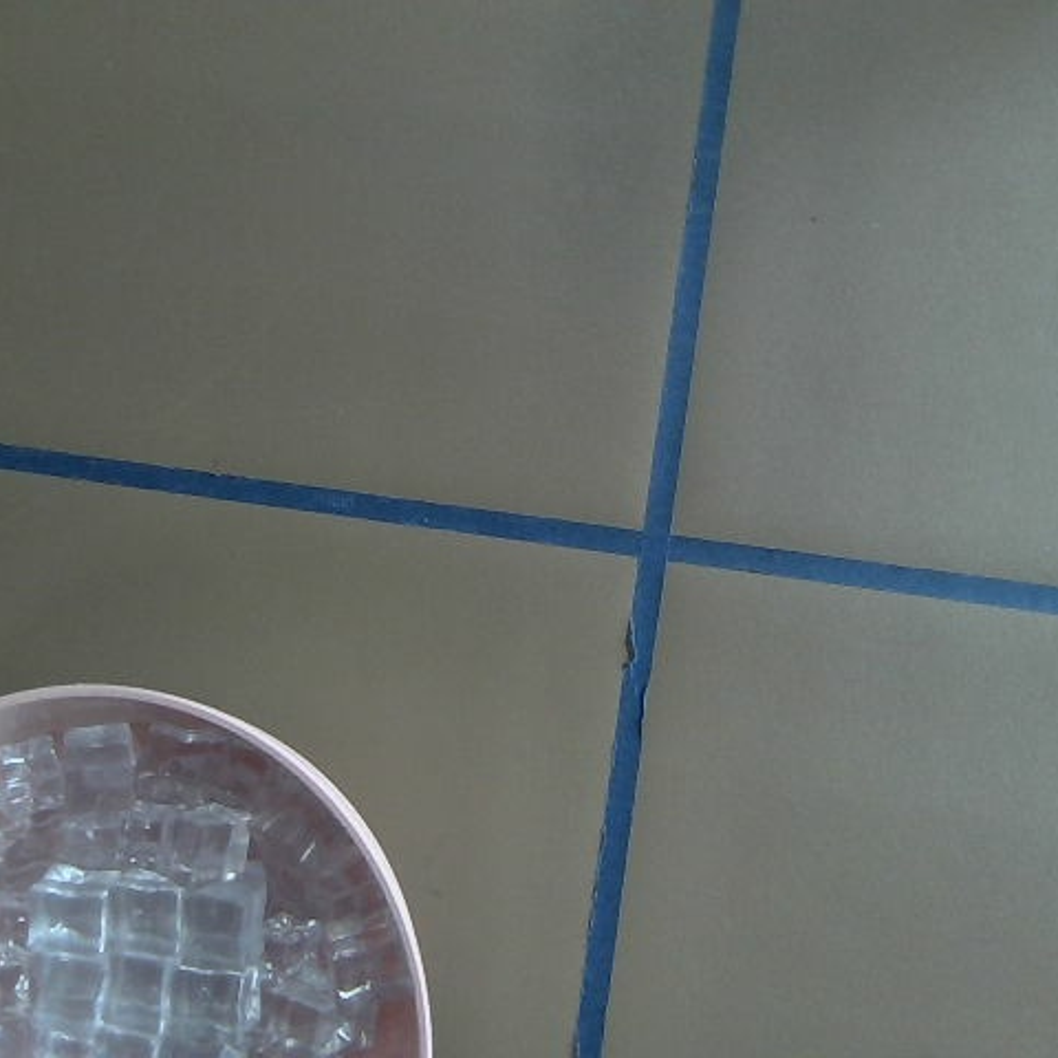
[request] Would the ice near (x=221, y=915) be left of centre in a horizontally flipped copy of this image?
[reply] no
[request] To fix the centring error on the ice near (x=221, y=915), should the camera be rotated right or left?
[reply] left
